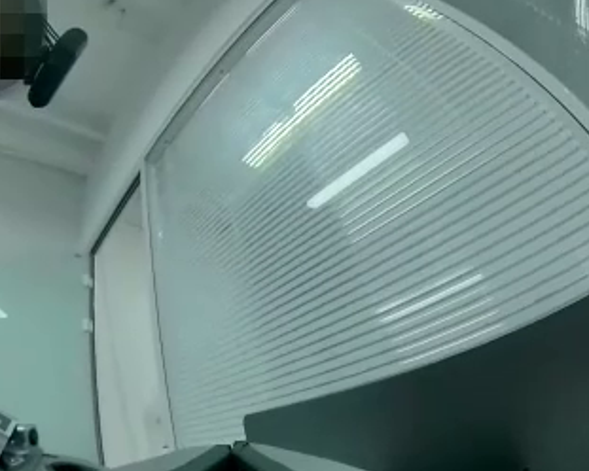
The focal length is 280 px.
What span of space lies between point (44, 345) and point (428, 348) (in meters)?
1.86

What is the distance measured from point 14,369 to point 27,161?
1.80m

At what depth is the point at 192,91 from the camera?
4.015 feet

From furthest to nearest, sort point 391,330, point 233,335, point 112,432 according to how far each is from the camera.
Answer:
point 112,432 → point 233,335 → point 391,330

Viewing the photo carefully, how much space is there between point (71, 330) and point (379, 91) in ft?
6.23

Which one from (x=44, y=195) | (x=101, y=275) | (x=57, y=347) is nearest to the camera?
(x=57, y=347)

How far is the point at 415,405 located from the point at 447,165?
1.376ft

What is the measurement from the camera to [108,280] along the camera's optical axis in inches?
57.67

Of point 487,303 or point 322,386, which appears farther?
point 322,386

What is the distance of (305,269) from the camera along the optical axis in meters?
0.64

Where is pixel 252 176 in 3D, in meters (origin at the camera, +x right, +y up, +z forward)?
(-0.118, 0.174, 0.845)

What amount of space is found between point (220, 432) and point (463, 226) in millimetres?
727

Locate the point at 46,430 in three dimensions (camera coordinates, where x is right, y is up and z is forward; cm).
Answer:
(-128.4, -98.3, 91.1)

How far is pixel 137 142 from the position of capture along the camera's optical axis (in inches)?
59.81

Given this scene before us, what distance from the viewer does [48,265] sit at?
1472mm

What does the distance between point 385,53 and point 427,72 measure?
13.9cm

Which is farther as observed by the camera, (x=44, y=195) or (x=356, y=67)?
(x=44, y=195)

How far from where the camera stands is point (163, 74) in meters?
1.57

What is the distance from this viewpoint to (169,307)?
916 millimetres

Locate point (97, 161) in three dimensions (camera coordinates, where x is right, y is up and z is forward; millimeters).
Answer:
(-1589, 694, 2063)

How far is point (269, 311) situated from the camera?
0.66 m

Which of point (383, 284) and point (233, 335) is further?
point (233, 335)

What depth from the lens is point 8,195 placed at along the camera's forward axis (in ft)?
5.06
